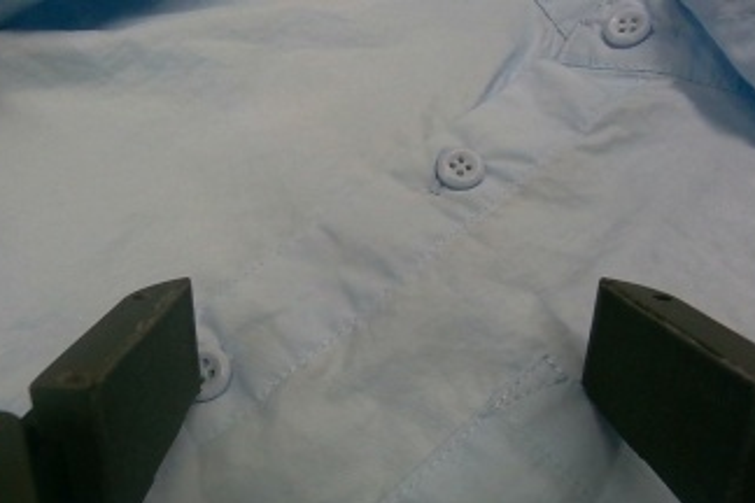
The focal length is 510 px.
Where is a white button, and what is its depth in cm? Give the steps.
Pixel: (457, 161)
Edge pixels: (436, 169), (483, 169)
Span in pixels = 483 - 436 = 47 px
True span ~ 1.2 cm
Distance from the camera = focal length * true span / span in pixels = 510 * 1.2 / 47 = 13.0 cm
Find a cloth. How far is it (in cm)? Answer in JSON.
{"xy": [201, 143], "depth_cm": 14.2}
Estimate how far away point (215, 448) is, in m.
0.100
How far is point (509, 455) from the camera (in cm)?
9.6
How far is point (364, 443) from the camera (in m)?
0.098
